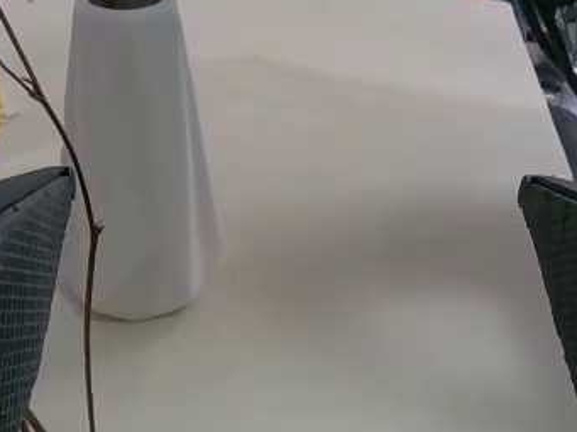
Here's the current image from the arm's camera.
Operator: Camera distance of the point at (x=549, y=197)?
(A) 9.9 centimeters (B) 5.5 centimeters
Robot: (A) 9.9 centimeters
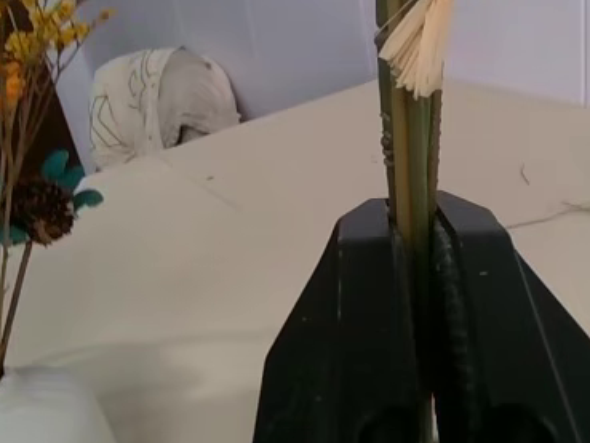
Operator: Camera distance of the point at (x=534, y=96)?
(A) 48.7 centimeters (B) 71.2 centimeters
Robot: (B) 71.2 centimeters
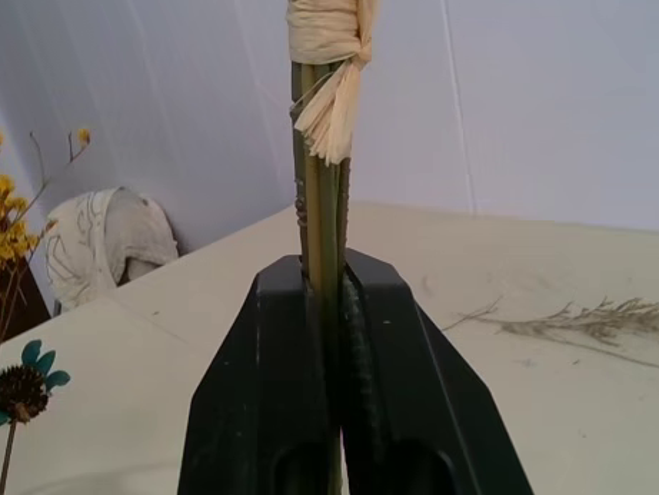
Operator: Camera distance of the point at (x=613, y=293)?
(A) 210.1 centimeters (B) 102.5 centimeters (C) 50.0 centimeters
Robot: (C) 50.0 centimeters
